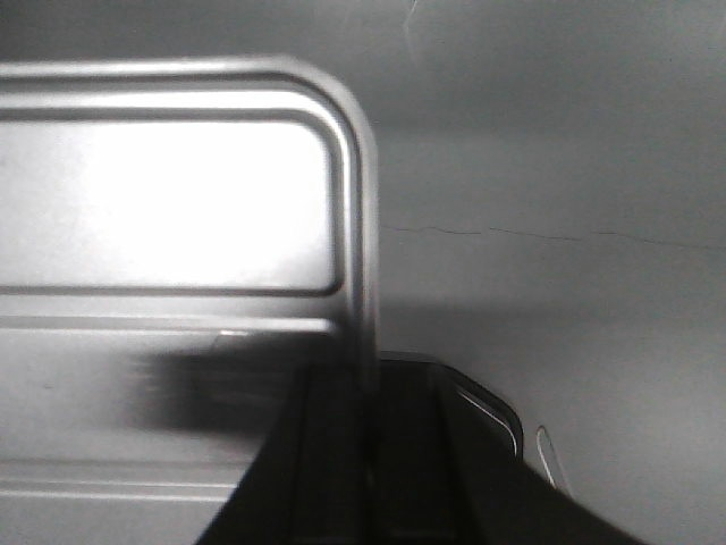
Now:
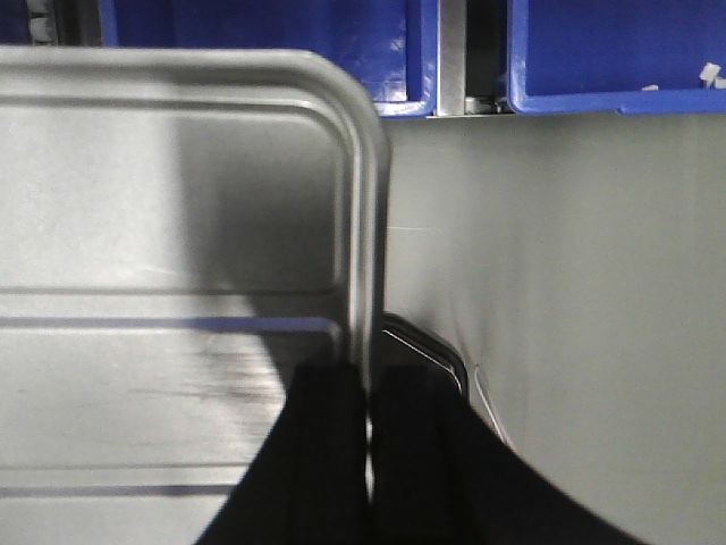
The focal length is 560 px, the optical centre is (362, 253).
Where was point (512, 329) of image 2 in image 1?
[580, 392]
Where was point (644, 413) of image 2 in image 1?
[718, 490]
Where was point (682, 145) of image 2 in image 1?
out of view
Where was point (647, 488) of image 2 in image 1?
out of view
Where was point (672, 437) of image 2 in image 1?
out of view
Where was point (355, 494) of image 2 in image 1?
on the gripper
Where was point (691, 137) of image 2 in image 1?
out of view
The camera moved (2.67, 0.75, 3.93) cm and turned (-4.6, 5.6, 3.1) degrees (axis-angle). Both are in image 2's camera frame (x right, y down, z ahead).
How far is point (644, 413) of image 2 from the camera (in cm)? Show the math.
Match in image 1: (718, 490)
Lens distortion: small
Without the rotation = (718, 490) rotated by (4.6, -5.6, -3.1) degrees = (647, 411)
Parallax in x = 647 - 644 = 3 px, too small to triangulate
Estimated depth: about 94.0 cm
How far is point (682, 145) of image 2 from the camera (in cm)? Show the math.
Match in image 1: out of view, so can't triangulate
Estimated depth: about 88.7 cm
